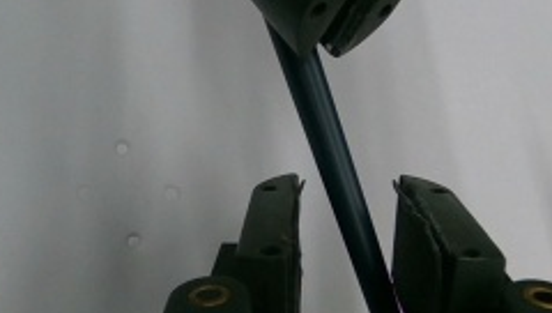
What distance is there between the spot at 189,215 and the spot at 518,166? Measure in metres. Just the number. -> 0.157
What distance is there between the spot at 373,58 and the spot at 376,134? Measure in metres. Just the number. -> 0.033
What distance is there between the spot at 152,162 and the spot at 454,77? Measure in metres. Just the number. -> 0.143
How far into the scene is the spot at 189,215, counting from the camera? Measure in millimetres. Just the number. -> 120
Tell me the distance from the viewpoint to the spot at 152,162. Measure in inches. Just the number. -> 4.7
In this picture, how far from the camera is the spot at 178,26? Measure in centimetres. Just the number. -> 14.2
